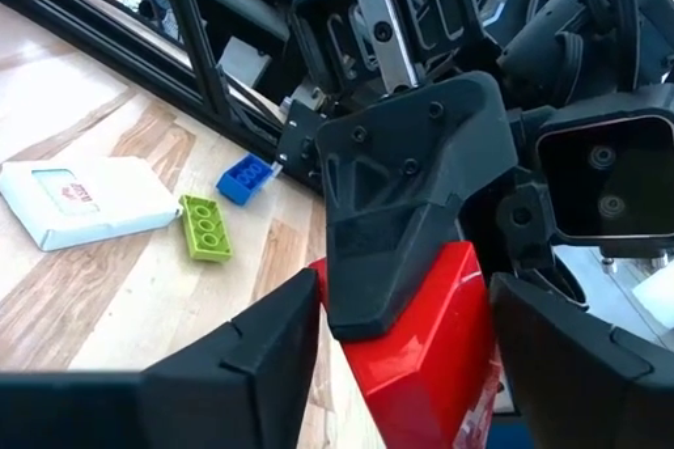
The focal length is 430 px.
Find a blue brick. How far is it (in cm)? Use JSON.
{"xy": [245, 176], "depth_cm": 42.7}
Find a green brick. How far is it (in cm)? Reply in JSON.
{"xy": [207, 240], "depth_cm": 34.8}
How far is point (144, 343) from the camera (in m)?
0.261
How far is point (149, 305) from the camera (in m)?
0.283
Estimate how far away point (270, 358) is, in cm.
6.7
